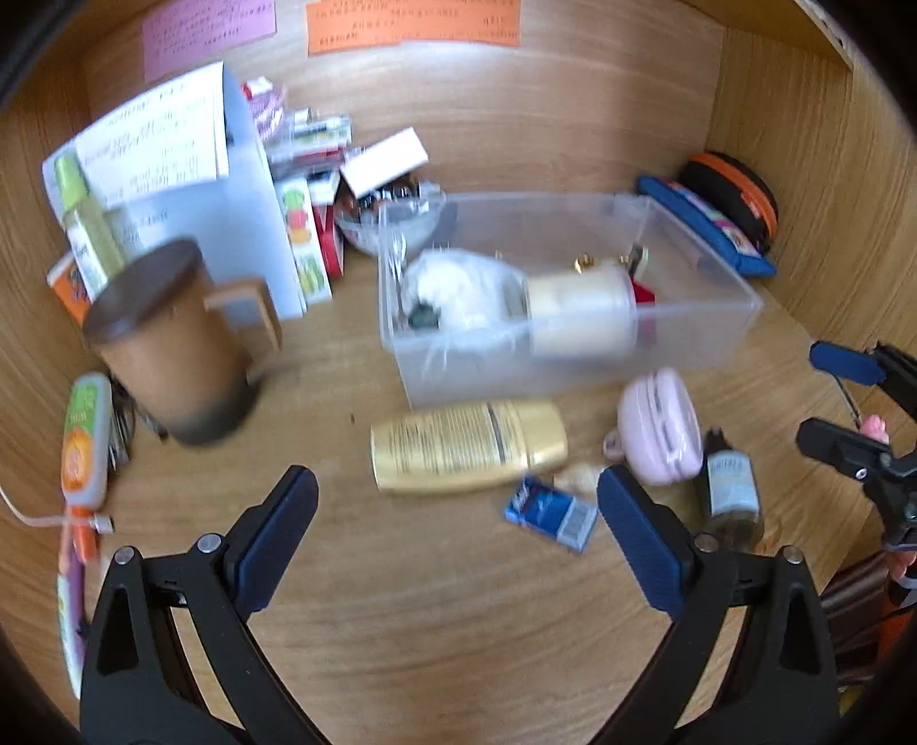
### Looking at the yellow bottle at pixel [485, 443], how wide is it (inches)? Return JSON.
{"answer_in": 1.8}

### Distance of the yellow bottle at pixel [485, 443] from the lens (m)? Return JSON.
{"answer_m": 0.174}

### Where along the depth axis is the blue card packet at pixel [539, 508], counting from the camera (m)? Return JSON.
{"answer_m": 0.169}

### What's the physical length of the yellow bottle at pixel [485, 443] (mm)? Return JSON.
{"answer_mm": 101}

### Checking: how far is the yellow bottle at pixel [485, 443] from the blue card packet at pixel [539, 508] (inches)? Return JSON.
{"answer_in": 1.8}

